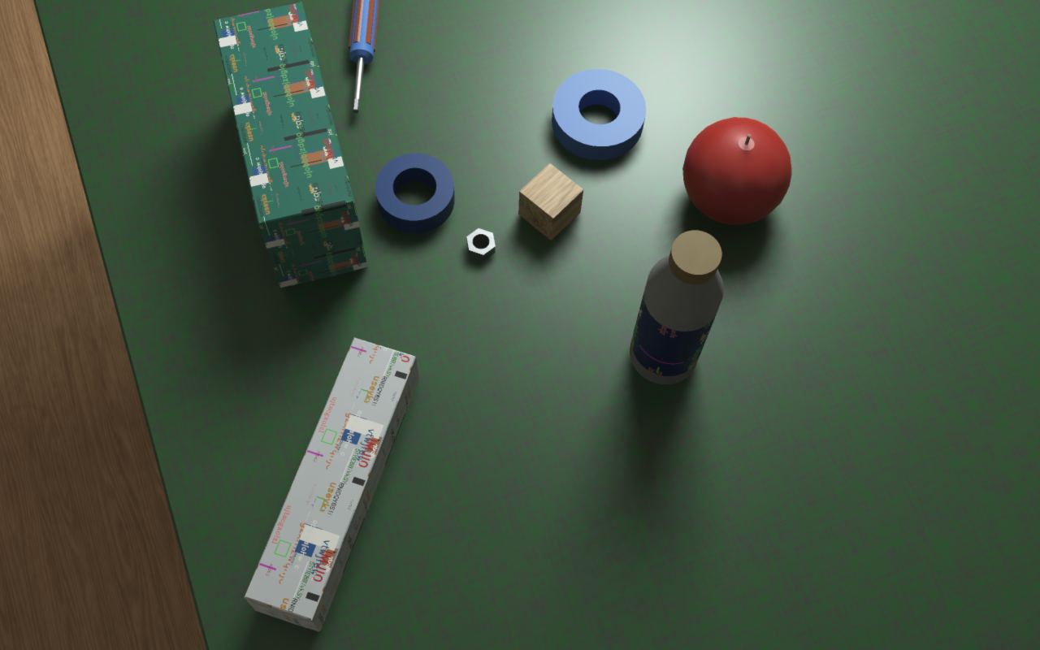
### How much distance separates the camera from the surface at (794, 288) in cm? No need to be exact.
87

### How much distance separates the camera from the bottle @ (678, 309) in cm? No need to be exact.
74

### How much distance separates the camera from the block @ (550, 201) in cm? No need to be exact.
86

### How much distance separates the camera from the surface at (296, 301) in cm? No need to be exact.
86

